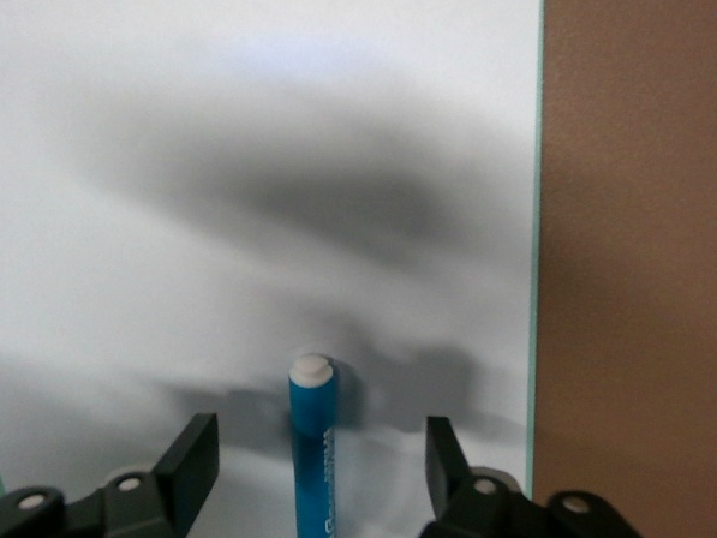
Find the depth of the marker at (311, 458). Measure in cm.
The depth is 16.4 centimeters.

How much distance separates the camera from the point at (282, 67)? Measure in cm.
About 14.1 centimeters.

Could you estimate how far the point at (370, 473) is from the camera? Measure in cm.
18.4 centimeters, roughly.

Of the point at (151, 345) and the point at (527, 15), is the latter farther from the camera? True or false?
False

